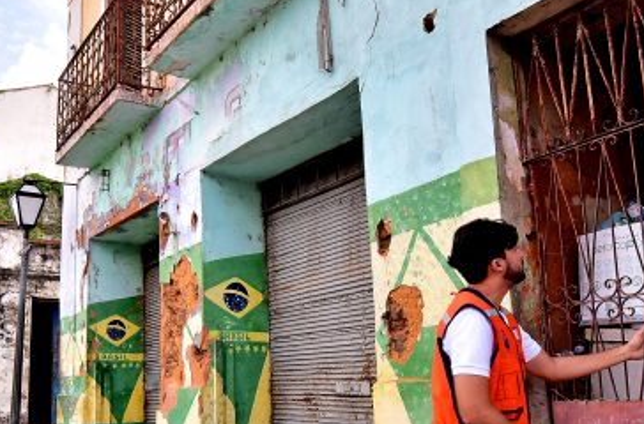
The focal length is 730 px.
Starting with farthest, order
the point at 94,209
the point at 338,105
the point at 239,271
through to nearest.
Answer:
the point at 94,209 → the point at 239,271 → the point at 338,105

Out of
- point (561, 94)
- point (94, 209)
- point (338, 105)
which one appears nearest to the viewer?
point (561, 94)

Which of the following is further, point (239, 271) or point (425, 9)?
point (239, 271)

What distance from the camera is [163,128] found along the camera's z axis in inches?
277

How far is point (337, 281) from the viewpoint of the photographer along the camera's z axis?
5716 mm

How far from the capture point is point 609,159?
3572mm

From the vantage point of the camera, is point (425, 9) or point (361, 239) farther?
point (361, 239)

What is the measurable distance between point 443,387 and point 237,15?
12.4ft

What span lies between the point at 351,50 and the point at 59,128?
512 centimetres

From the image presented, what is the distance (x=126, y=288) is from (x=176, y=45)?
370 cm

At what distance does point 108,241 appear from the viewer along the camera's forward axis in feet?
27.9

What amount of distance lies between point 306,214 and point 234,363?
1402 mm

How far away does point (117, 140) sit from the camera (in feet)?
26.1

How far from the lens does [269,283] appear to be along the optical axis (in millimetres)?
6429

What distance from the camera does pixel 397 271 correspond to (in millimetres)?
4159

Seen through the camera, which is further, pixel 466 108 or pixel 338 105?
pixel 338 105

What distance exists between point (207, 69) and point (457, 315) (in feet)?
13.9

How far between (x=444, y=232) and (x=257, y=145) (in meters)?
2.23

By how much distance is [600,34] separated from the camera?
150 inches

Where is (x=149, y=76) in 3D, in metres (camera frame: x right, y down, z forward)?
(-1.80, -1.38, 7.51)

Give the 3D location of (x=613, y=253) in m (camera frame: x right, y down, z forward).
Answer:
(1.30, 0.20, 3.43)

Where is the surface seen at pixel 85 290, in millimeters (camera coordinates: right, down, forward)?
(-2852, 951, 8443)

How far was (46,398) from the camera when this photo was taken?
1596 cm
